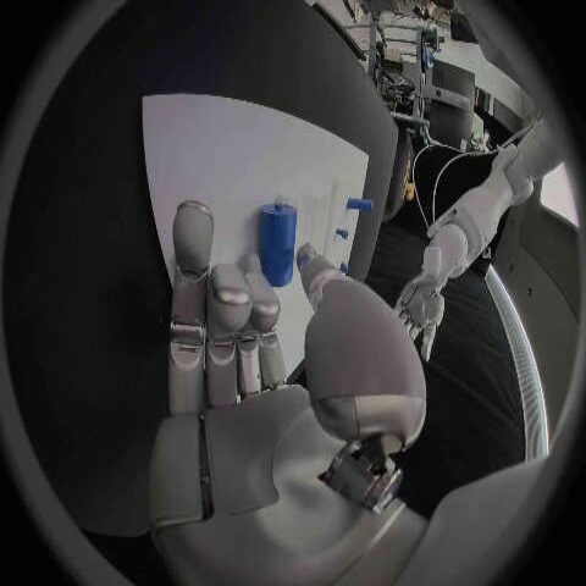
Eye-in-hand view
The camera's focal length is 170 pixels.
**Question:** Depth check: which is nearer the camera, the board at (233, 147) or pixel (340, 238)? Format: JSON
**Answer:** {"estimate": "board at (233, 147)"}

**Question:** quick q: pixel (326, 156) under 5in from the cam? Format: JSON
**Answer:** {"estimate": false}

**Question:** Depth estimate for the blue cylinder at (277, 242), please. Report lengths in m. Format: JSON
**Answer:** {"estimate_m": 0.137}

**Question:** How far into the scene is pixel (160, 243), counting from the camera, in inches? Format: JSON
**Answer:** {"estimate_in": 3.5}

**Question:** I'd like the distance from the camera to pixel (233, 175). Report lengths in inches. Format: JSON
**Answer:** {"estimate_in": 4.4}

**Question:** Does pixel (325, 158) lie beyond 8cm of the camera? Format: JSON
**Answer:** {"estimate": true}

